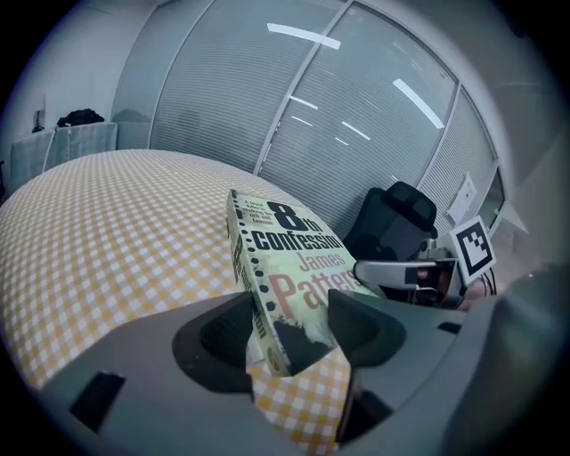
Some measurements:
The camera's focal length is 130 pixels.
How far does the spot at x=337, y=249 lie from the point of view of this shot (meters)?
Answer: The camera is 0.212 metres from the spot at x=337, y=249.
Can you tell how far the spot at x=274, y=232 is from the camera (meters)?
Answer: Roughly 0.174 metres.
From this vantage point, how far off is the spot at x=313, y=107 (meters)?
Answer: Roughly 0.639 metres from the viewpoint.
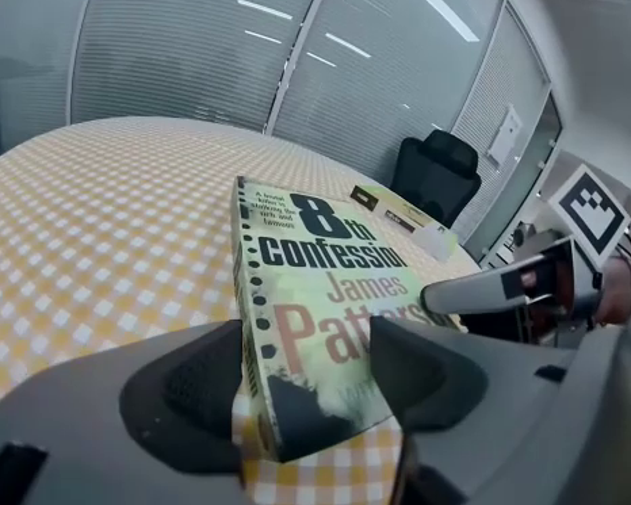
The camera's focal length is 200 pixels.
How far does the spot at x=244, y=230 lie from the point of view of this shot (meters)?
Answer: The camera is 0.153 metres from the spot at x=244, y=230.
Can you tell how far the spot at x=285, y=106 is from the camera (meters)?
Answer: Roughly 0.811 metres.
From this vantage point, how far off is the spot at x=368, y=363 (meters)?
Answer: Roughly 0.100 metres from the viewpoint.
